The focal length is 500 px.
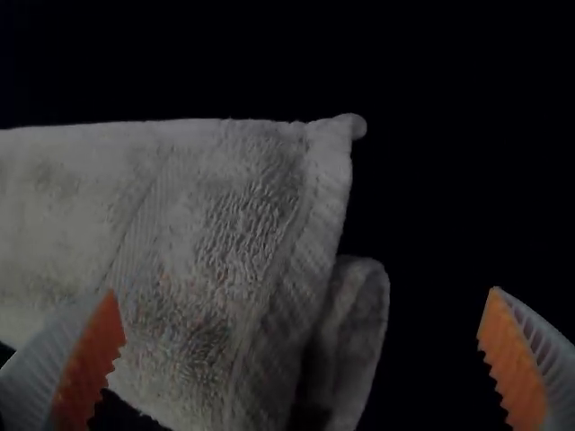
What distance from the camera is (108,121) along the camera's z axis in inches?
8.79
